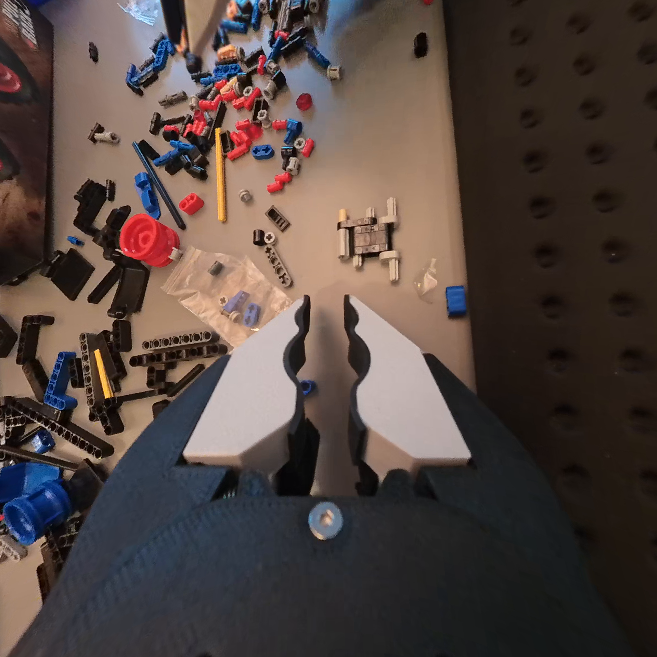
[INFO] the surface at 397,337 camera range: 10.2 cm.
[INFO] closest to lens, the surface at 604,126 or the surface at 343,500: The surface at 343,500.
[INFO] the surface at 494,230 distance from viewpoint: 12.7 cm.
[INFO] distance from camera to the surface at 109,555: 4.8 cm.
[INFO] depth to the surface at 250,340: 10.1 cm.
[INFO] the surface at 450,126 camera distance: 15.7 cm.
[INFO] range the surface at 109,555 to the surface at 343,500: 4.2 cm.
[INFO] Euclidean the surface at 397,337–the surface at 604,126: 13.1 cm.
